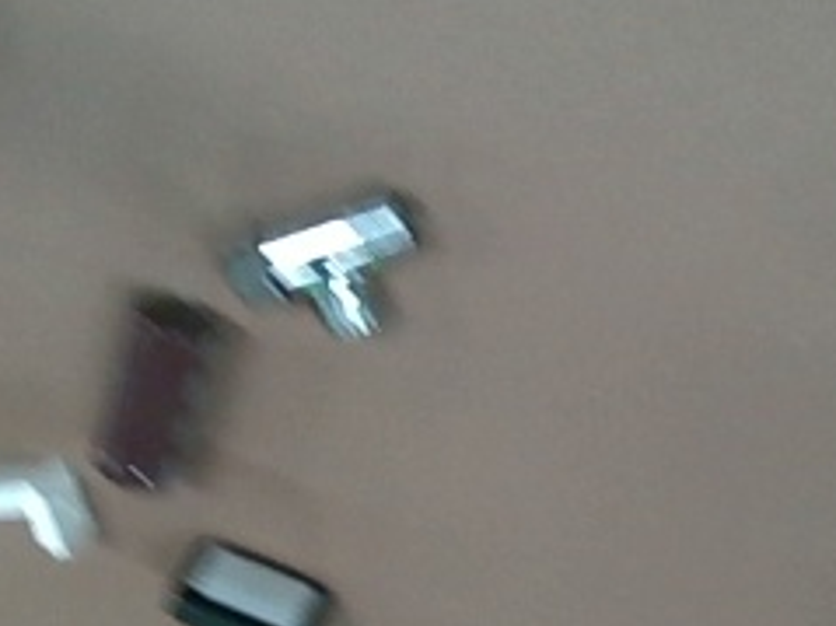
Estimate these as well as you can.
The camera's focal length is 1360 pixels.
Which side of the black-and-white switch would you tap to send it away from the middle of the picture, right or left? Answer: right
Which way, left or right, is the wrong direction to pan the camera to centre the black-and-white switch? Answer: right
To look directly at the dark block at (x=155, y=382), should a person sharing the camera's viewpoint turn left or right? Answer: left
